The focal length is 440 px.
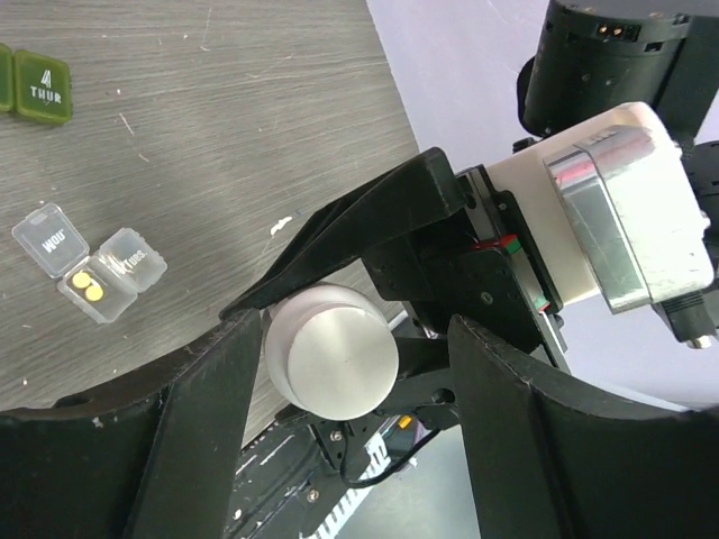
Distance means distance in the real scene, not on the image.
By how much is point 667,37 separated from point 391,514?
467 millimetres

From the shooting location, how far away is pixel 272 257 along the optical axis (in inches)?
15.84

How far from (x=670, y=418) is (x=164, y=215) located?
0.348 metres

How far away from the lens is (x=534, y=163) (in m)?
0.145

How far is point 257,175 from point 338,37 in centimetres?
23.0

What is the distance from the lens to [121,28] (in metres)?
0.332

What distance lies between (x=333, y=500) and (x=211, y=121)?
35.9 centimetres

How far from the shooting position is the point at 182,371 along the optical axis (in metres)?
0.090

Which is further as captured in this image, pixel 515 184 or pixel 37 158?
pixel 37 158

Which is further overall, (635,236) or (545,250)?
(545,250)

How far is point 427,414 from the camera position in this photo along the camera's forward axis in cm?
37.7

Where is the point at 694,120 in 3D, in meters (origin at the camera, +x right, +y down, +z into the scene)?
(0.130, -0.058, 0.169)

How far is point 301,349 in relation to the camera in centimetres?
14.6

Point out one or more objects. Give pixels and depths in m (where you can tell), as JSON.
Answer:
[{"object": "clear container", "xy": [90, 264]}, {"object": "dark green container", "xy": [34, 84], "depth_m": 0.264}]

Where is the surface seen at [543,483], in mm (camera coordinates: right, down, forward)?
(31, 36, 75)

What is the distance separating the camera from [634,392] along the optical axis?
0.628m

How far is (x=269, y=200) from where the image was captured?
0.410 m

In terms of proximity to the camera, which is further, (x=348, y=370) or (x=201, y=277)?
(x=201, y=277)
